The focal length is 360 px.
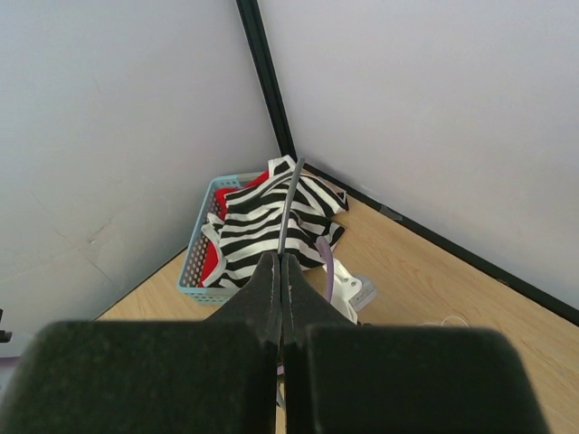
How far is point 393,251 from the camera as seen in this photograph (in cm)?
69.4

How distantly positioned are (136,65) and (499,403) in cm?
72.3

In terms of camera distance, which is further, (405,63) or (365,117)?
(365,117)

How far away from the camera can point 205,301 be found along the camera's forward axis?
69.0 cm

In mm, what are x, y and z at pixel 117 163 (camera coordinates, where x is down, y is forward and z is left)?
(-109, 686, 339)

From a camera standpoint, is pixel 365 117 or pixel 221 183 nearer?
pixel 365 117

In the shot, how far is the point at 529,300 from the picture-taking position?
57.7 centimetres

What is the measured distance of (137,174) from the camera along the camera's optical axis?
724 mm

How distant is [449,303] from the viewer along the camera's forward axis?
60.6 centimetres

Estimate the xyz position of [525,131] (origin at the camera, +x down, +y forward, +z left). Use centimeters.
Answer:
(-11.2, 44.8, -29.8)

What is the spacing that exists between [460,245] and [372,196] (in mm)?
216

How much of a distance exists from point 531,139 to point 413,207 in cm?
29.0

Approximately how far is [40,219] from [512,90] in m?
0.775

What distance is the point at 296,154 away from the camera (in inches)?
37.89

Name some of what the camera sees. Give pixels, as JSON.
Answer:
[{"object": "thin grey strand", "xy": [288, 203]}]

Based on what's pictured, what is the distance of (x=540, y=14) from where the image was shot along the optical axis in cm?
36.0

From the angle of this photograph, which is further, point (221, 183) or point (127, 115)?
point (221, 183)

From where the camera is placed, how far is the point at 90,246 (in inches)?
28.79
